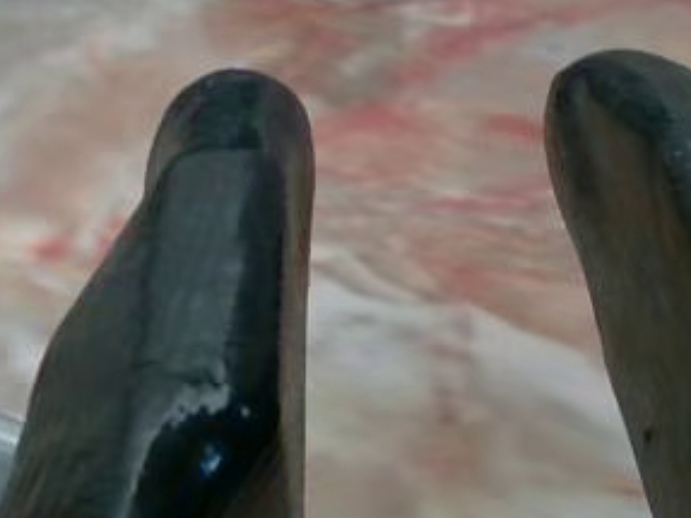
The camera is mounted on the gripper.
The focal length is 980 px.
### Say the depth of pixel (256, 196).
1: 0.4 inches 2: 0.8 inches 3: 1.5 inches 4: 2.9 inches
4

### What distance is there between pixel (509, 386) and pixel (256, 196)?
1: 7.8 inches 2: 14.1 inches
1

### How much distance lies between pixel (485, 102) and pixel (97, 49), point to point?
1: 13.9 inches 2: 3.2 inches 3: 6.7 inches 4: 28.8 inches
3

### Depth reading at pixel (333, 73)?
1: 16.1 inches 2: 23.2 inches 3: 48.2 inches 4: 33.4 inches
1

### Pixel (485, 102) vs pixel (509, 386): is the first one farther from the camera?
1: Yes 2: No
1

